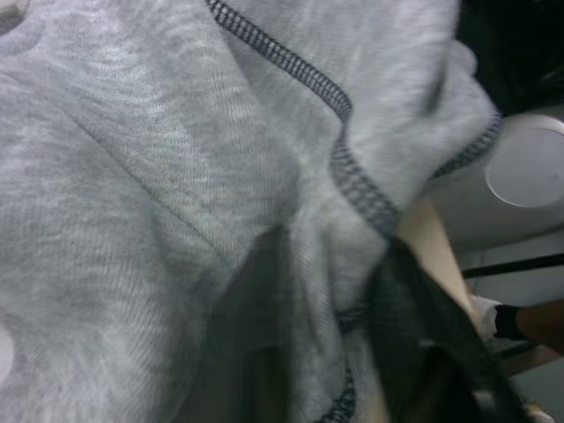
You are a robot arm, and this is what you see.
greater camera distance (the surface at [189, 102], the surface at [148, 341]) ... the surface at [189, 102]
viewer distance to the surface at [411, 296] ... 2.7 inches
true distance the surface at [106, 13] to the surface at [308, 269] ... 3.5 inches
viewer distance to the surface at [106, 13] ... 3.8 inches
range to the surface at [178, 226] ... 3.5 inches
